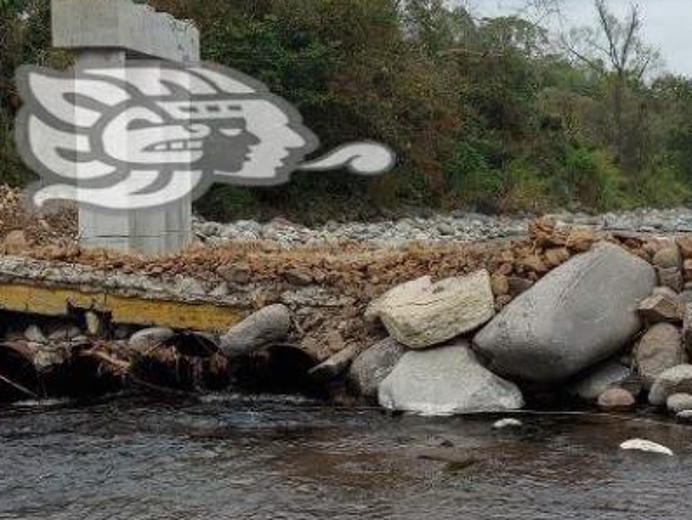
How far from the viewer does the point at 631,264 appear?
881cm

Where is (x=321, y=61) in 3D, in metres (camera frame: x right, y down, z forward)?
(-0.44, -3.60, 21.32)

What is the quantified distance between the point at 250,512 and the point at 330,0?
55.5 feet

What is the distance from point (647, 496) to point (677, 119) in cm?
3493

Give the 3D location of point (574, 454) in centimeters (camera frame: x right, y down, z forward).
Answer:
(137, 117, 708)

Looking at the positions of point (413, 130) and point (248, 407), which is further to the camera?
point (413, 130)

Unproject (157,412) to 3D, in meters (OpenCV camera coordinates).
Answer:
(-1.40, 1.13, 8.86)

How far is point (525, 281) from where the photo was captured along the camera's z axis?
29.5 ft

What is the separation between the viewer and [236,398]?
9388 millimetres

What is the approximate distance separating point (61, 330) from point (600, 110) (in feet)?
100

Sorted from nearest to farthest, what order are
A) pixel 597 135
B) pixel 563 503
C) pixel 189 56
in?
pixel 563 503 → pixel 189 56 → pixel 597 135

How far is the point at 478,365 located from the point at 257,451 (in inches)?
78.6

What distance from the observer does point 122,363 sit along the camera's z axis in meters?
9.64

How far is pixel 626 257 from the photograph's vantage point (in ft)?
28.9

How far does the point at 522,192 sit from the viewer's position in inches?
1106

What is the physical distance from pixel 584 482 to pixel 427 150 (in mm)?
18177

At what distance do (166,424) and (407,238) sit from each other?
10.9 m

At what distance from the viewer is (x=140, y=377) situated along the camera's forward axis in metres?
9.77

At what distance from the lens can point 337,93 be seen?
21.7m

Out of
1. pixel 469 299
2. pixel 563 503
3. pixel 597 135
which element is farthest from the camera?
pixel 597 135

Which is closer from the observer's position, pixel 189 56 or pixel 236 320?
pixel 236 320

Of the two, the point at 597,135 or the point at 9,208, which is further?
the point at 597,135

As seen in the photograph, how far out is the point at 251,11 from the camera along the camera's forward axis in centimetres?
2114
